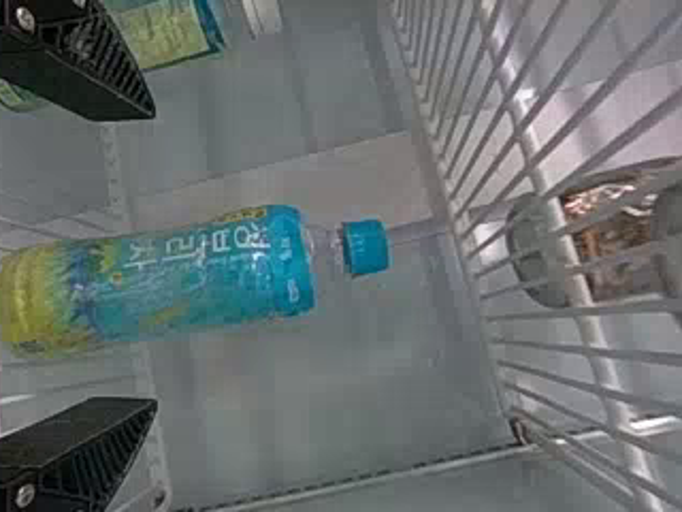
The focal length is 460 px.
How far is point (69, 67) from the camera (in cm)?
13.0
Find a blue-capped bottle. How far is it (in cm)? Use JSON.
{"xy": [84, 293], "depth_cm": 22.9}
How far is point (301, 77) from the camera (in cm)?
43.4
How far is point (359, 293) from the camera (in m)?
0.41
